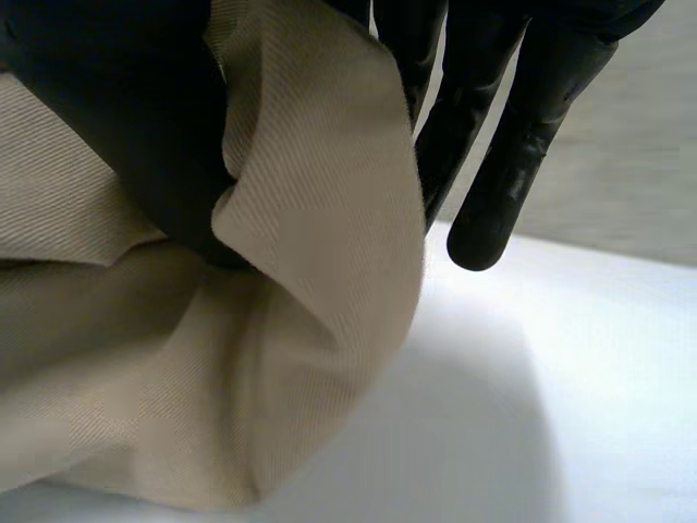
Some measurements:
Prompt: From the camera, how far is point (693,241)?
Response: ~44 cm

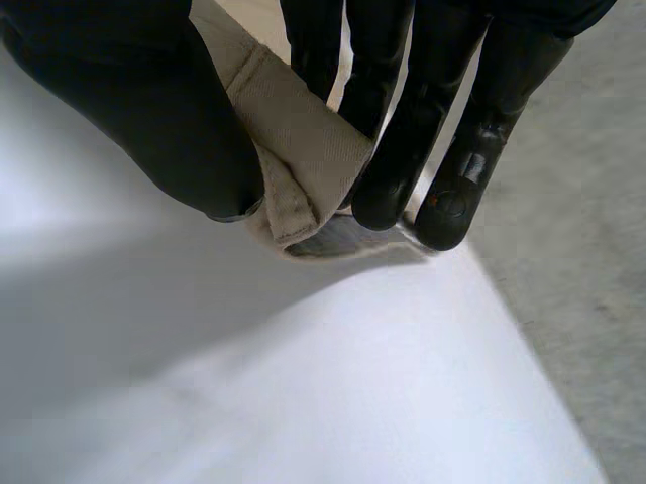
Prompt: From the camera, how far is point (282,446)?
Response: ~20 cm

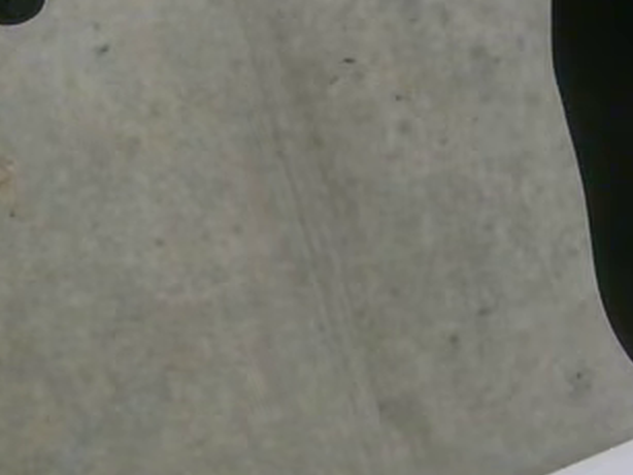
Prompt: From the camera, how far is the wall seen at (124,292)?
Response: ~68 cm

